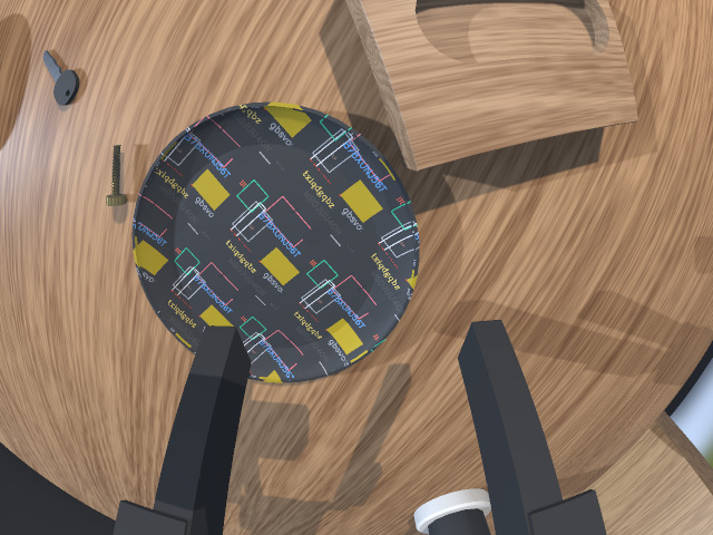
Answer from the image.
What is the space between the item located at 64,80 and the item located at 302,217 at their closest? 8.3 cm
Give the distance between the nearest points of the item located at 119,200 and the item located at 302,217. 1.3 cm
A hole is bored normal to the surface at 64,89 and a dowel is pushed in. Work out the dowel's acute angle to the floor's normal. 3 degrees
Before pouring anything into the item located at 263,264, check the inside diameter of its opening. 14.3 cm
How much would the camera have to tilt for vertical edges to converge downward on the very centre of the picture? 22 degrees
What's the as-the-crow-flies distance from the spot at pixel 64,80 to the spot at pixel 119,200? 9.0 cm
